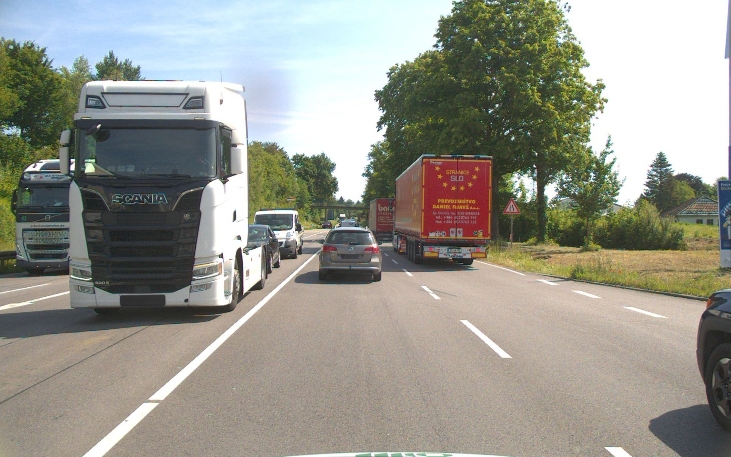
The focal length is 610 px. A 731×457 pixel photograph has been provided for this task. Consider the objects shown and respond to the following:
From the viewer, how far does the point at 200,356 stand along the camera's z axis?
708cm

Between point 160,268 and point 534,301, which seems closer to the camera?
point 160,268

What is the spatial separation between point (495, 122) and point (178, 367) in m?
33.3

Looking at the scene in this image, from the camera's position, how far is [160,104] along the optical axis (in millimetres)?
9678

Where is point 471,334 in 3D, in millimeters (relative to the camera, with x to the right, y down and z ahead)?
(1451, 1518, 8929)

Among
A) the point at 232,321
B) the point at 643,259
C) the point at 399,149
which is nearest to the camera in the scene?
the point at 232,321

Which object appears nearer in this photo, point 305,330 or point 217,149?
point 305,330

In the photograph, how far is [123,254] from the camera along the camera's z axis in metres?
9.52

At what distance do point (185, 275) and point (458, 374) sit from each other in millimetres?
4936

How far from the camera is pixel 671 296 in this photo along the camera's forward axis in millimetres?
14861

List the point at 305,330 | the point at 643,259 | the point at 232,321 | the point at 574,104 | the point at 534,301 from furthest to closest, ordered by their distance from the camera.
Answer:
1. the point at 574,104
2. the point at 643,259
3. the point at 534,301
4. the point at 232,321
5. the point at 305,330

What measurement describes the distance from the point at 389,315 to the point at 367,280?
6.97m

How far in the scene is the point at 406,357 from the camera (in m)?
7.28

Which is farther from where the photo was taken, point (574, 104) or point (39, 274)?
point (574, 104)

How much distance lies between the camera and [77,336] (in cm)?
864

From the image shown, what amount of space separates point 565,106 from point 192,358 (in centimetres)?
3637

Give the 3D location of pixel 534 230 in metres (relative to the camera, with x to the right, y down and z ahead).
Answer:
(14.45, 0.48, 54.41)

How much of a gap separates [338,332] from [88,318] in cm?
443

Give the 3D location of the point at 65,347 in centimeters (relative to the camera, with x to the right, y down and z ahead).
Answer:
(-385, 146, 773)

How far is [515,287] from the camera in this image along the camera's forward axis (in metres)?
16.2

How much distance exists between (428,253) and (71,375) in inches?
655

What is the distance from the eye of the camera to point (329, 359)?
7.05m

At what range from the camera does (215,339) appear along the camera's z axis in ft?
27.0
